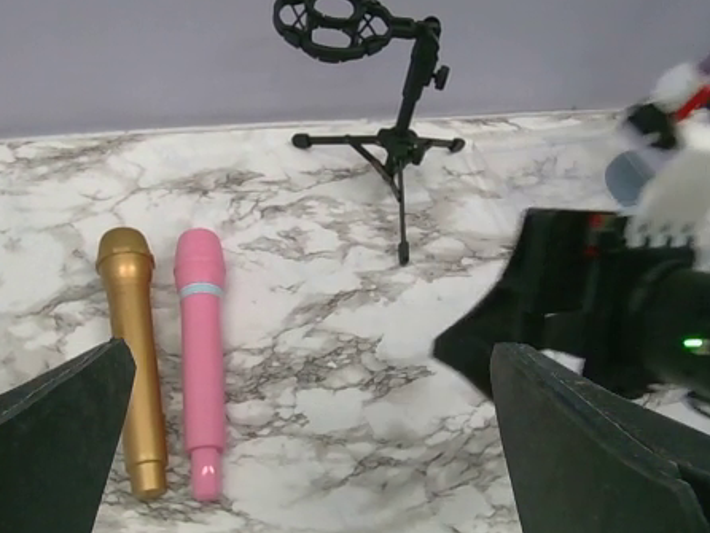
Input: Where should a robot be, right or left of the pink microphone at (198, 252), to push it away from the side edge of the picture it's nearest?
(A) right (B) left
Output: B
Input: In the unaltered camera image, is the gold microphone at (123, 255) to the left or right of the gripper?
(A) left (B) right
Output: A
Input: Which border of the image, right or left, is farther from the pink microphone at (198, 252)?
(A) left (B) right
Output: B
